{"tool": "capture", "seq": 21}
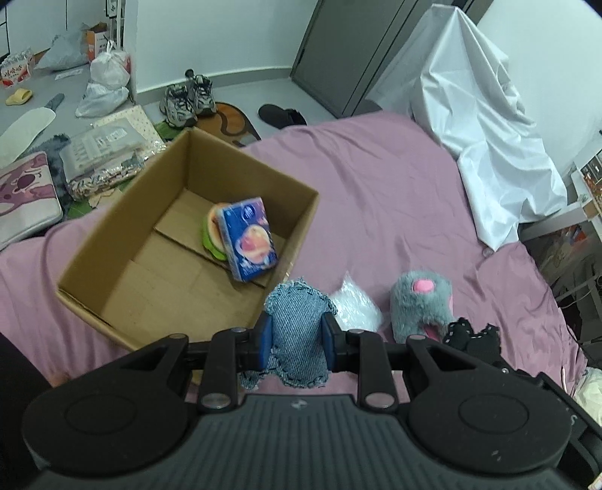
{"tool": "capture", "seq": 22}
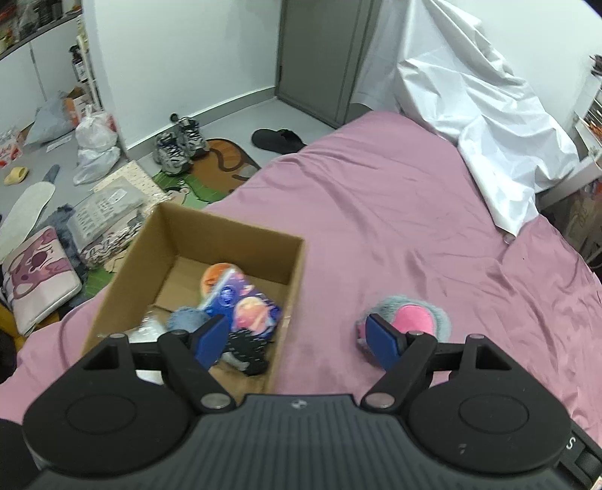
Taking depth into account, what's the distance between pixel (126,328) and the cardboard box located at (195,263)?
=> 11.3 cm
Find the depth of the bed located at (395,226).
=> 37.0 cm
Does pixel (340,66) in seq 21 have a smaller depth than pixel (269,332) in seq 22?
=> No
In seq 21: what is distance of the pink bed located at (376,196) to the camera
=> 40.9 cm
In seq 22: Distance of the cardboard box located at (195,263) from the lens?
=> 30.6 cm
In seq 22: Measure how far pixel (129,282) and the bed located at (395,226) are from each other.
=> 32.9 cm
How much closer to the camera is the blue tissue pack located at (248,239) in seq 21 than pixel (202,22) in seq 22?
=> 56.5 cm
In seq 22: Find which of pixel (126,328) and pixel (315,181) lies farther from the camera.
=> Pixel (315,181)
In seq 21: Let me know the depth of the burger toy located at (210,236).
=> 26.2 cm
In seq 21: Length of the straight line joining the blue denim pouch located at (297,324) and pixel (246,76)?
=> 144.2 cm
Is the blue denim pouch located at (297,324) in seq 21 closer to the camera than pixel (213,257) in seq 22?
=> Yes
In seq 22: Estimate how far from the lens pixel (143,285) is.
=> 24.3 cm
